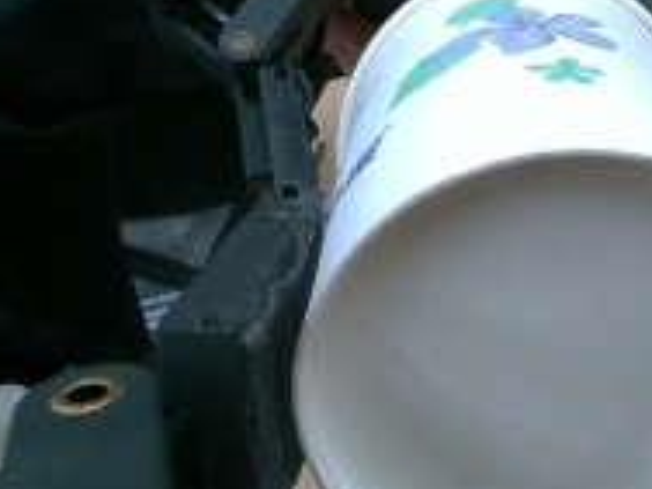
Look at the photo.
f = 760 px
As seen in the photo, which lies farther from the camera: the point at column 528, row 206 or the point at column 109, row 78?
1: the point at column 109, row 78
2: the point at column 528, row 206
1
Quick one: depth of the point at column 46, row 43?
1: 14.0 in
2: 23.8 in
1
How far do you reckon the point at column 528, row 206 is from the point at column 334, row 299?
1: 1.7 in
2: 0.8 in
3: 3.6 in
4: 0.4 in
2
